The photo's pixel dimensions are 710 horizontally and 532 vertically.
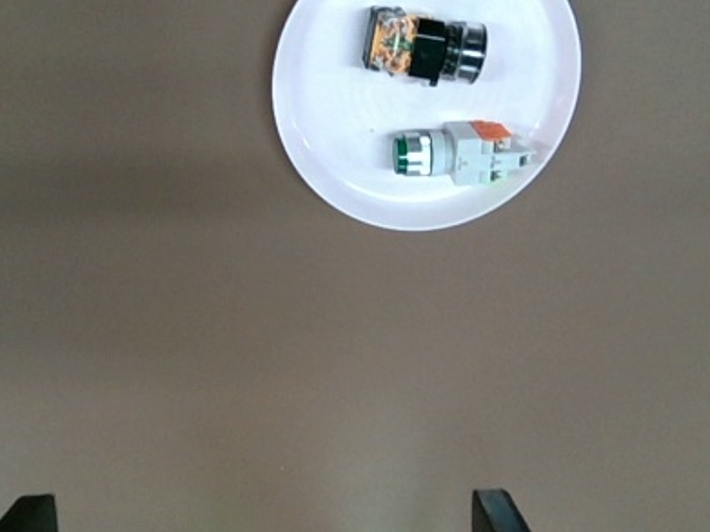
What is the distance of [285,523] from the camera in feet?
1.944

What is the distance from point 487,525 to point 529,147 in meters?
0.337

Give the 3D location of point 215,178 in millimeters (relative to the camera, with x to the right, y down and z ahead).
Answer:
(-90, -56, 444)

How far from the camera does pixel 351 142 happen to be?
0.438 meters

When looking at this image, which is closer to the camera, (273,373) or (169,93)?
(169,93)

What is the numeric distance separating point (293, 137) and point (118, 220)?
129 millimetres

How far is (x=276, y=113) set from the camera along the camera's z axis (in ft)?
1.346

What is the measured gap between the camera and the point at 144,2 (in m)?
0.390

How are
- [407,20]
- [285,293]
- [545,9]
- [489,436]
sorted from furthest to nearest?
[489,436], [285,293], [545,9], [407,20]

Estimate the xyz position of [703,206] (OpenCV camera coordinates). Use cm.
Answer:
(23.8, -4.1, 49.3)

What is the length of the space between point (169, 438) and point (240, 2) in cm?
32.7

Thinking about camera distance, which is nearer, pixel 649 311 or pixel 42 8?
pixel 42 8

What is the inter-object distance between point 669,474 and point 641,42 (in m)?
0.370

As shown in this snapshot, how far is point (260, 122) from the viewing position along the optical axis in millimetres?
430

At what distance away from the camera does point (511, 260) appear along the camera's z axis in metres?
0.497

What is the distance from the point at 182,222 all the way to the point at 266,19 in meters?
0.141

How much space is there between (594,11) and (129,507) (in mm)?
499

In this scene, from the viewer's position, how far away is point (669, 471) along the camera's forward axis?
1.999 ft

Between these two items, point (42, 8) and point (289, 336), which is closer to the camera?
point (42, 8)

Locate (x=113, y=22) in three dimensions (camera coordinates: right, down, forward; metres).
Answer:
(-0.139, -0.140, 0.393)

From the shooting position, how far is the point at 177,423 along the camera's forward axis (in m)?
0.531

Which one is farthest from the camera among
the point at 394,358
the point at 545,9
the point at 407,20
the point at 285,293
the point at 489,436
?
the point at 489,436

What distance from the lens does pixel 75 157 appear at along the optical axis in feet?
1.400
